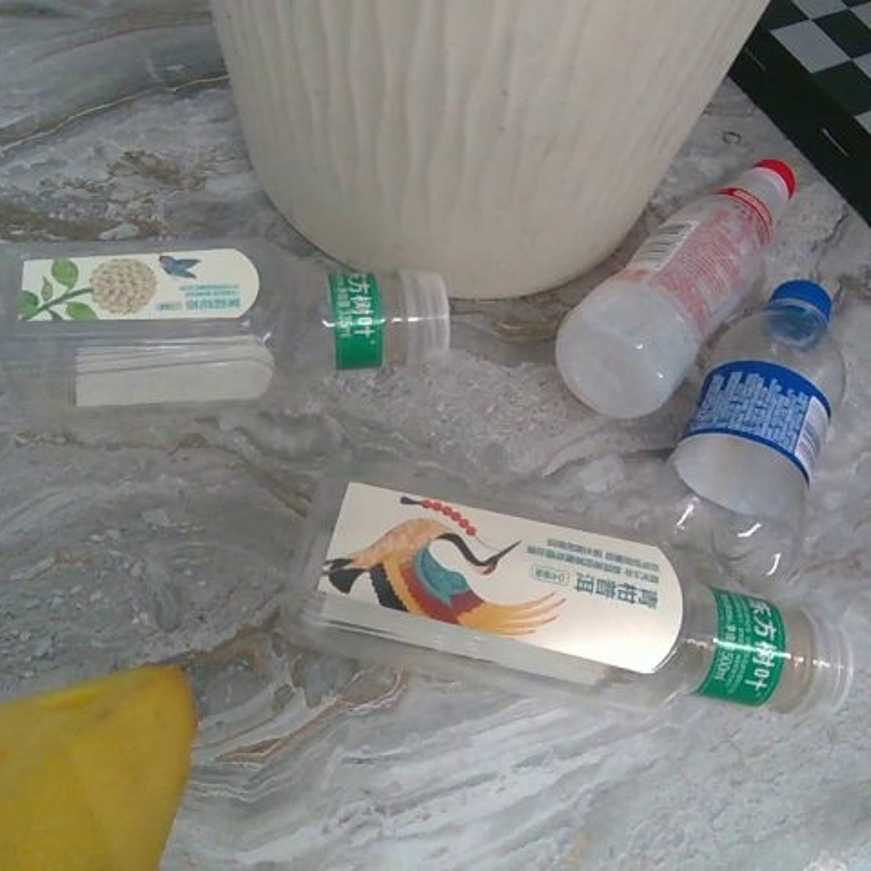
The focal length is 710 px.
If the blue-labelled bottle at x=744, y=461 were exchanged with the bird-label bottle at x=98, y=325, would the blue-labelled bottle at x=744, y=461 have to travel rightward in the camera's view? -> No.
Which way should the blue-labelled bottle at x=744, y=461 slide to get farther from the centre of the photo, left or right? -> Right.
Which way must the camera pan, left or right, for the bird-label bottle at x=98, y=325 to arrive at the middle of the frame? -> Left.
